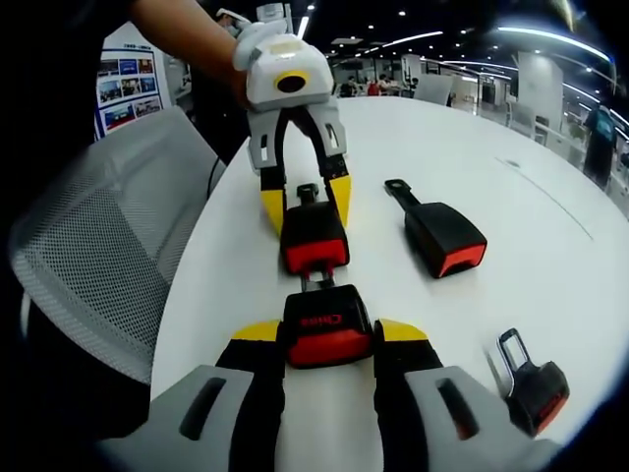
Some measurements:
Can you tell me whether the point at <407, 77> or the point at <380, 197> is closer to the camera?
The point at <380, 197>

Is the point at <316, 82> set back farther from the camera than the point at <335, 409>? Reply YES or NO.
YES

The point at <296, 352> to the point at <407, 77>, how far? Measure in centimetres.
632.1 centimetres

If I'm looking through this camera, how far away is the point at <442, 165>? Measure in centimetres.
30.9 centimetres

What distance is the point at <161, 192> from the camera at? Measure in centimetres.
25.1 centimetres

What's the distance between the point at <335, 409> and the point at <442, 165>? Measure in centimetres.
37.4 centimetres

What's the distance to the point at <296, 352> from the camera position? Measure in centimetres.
9.6 centimetres

